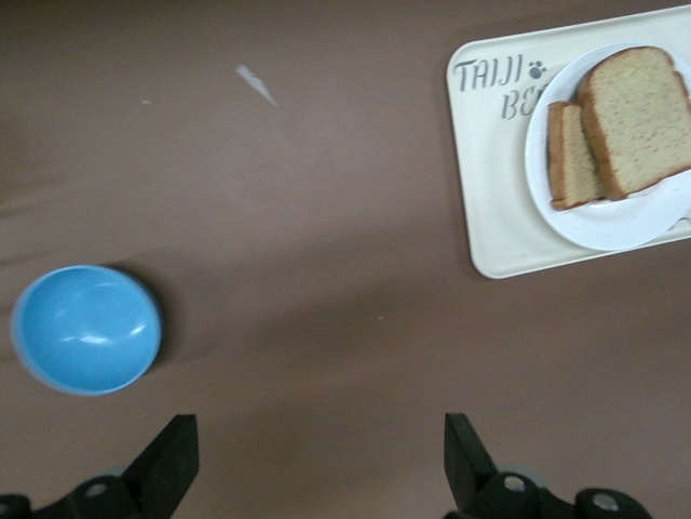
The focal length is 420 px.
* **dist the surface at (x=414, y=68) to the surface at (x=330, y=357) (inches):** 13.3
* **depth of the surface at (x=330, y=357) (inches):** 19.6
* **the surface at (x=503, y=345) vs the surface at (x=290, y=51) closest:** surface at (x=290, y=51)
* **distance the surface at (x=95, y=373) to the surface at (x=290, y=51) (inches):** 15.8
